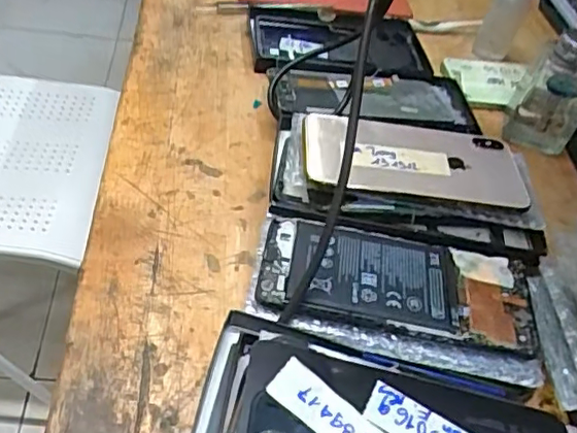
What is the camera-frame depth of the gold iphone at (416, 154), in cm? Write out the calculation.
Edges: (303, 149), (523, 178)
Actual span across the view ≈ 15.9 cm
Apparent span = √((523 - 303)² + (178 - 149)²) = 222 px
Focal length ≈ 600 px
Depth = focal length × actual span / apparent span = 600 × 15.9 / 222 = 43.0 cm
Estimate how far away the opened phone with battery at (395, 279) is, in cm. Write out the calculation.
Edges: (259, 263), (533, 315)
Actual span across the view ≈ 16.9 cm
Apparent span = √((533 - 259)² + (315 - 263)²) = 279 px
Depth = focal length × actual span / apparent span = 600 × 16.9 / 279 = 36.3 cm
